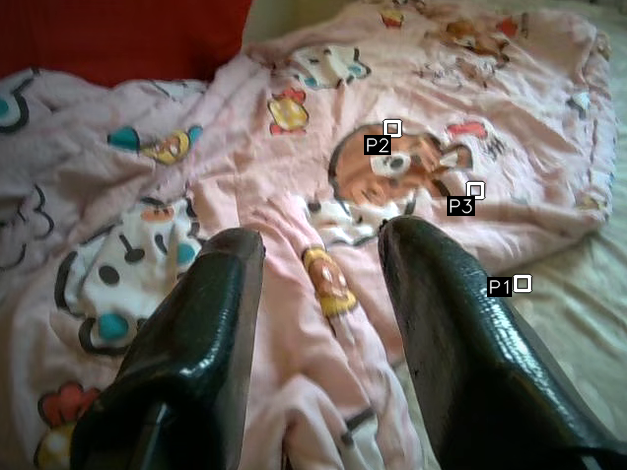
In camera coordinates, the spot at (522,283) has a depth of 444 millimetres.
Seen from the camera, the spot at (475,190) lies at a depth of 503 millimetres.
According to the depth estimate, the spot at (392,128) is 608 millimetres from the camera.
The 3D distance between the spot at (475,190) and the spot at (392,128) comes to 173 millimetres.
